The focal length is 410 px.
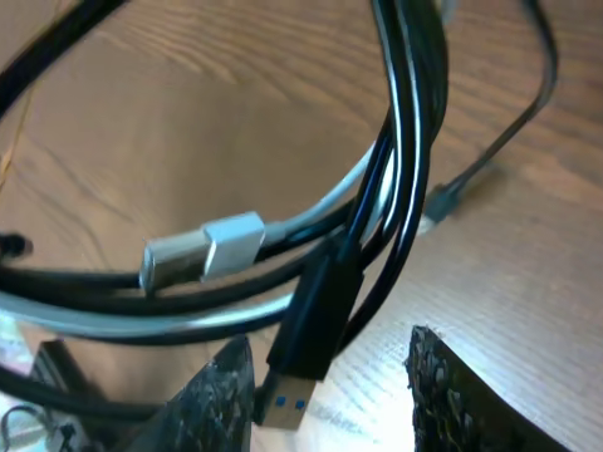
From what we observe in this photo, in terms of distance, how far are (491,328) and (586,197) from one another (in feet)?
0.289

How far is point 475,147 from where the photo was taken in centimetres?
24.8

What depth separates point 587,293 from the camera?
20.4 cm

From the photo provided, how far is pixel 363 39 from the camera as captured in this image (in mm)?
310

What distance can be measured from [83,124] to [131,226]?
0.688ft

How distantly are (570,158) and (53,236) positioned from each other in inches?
25.01

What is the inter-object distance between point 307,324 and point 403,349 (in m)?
0.191

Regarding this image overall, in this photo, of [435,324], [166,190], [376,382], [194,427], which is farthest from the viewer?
[166,190]

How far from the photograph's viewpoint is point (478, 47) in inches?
10.01

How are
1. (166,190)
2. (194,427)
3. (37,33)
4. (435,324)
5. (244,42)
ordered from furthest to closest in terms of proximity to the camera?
(37,33) > (166,190) > (244,42) > (435,324) > (194,427)

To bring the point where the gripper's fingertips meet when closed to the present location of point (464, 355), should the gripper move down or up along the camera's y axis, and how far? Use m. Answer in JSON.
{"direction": "down", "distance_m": 0.043}

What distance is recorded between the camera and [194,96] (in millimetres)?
433

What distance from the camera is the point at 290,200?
33.5cm

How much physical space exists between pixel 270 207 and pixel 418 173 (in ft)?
0.848

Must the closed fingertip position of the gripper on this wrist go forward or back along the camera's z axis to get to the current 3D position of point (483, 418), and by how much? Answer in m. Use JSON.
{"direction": "back", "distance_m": 0.034}

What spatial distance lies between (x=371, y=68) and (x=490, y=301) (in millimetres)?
186

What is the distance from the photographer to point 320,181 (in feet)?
1.044

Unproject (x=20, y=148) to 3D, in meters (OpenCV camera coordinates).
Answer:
(-0.482, -0.133, 0.719)

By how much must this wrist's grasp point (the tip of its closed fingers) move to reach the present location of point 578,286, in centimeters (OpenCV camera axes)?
(14.1, -0.2, 11.2)

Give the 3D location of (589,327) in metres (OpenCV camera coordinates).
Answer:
(0.149, 0.052, 0.201)

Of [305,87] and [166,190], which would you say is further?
[166,190]

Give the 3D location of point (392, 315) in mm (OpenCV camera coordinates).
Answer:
(61, 60, 269)

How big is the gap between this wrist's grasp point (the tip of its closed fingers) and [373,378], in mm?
195

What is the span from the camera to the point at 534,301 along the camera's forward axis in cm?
21.8

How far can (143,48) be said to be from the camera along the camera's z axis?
50.8 cm

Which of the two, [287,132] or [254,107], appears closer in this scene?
[287,132]

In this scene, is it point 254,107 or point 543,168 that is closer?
point 543,168
